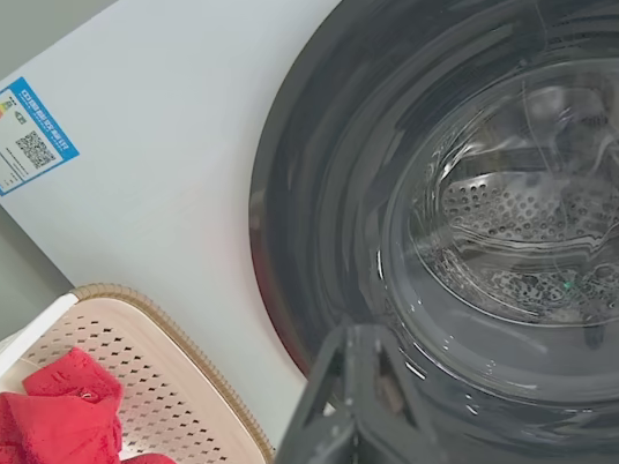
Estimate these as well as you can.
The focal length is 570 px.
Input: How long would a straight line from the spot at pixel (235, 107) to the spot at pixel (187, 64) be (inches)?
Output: 1.7 in
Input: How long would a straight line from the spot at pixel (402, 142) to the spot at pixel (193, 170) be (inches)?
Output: 6.6 in
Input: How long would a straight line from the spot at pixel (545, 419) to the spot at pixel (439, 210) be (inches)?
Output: 8.9 in
